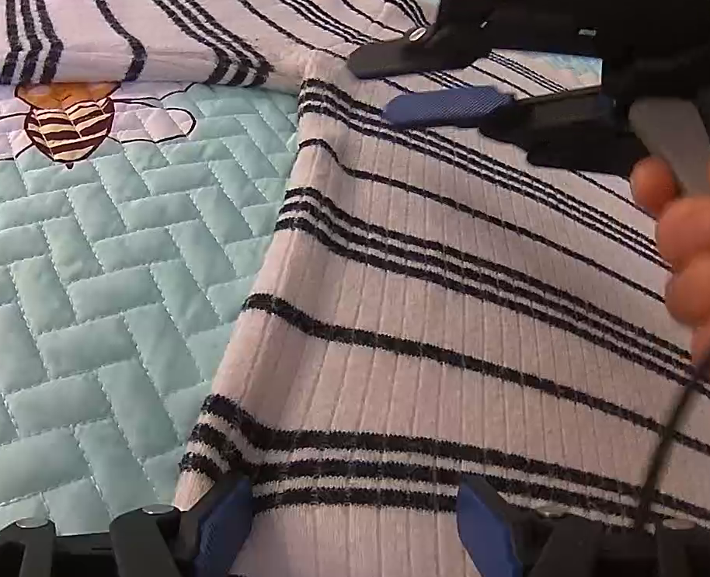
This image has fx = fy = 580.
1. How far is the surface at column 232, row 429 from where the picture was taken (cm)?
14.3 cm
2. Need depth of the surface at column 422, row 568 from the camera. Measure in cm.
13.6 cm
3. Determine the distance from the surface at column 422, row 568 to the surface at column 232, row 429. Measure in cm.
6.2 cm
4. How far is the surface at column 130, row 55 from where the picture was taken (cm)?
23.9 cm
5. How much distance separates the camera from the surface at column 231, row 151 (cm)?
22.4 cm
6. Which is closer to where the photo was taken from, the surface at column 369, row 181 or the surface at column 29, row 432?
the surface at column 29, row 432
